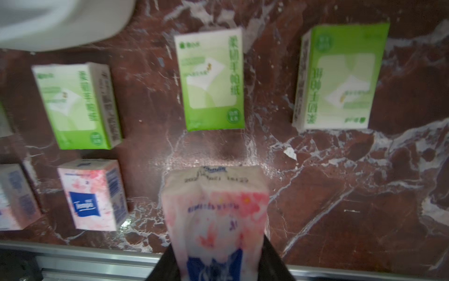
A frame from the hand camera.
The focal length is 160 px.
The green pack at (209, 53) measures 5.1 centimetres across.
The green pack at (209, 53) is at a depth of 12.3 centimetres.
